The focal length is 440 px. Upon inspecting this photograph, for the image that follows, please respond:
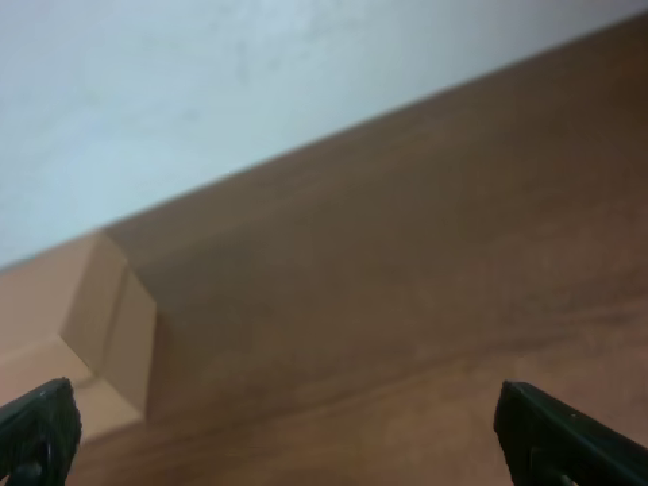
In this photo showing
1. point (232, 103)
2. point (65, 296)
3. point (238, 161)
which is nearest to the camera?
point (65, 296)

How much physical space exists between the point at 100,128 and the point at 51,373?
0.383 metres

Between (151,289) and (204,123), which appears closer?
(151,289)

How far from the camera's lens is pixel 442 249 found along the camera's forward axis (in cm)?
36.9

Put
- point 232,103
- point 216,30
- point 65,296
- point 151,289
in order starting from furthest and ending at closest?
point 232,103
point 216,30
point 151,289
point 65,296

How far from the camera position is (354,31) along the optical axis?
0.549 meters

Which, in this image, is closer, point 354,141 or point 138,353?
point 138,353

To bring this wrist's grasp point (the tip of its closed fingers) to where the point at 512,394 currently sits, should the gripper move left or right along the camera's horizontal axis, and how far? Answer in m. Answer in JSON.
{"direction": "right", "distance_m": 0.046}

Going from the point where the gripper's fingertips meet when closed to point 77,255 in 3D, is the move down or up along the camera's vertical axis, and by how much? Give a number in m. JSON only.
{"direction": "up", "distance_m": 0.024}

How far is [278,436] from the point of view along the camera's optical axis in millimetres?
279

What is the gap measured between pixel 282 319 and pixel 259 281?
61 mm

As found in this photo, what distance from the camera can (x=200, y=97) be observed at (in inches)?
21.87

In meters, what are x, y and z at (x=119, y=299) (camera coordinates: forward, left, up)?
(0.355, 0.172, -0.047)

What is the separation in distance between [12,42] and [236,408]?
1.612 feet

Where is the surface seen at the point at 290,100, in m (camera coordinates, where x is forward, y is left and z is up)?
(0.582, 0.045, 0.190)

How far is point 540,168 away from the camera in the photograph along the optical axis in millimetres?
413

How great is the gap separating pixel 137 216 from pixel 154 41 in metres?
0.238

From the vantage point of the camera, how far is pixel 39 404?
0.253ft

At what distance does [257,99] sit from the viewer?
0.571 meters

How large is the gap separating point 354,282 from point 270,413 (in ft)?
0.417

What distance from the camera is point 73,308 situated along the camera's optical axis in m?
0.285

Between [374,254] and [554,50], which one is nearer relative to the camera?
[374,254]

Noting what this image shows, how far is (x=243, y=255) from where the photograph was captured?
1.477ft

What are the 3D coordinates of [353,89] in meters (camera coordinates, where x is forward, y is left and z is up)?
(0.590, -0.038, 0.205)

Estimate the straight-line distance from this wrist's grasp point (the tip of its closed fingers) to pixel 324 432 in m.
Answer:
0.196

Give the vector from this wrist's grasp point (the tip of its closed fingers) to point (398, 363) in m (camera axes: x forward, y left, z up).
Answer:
(0.200, -0.057, -0.045)

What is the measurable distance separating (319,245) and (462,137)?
21.1 cm
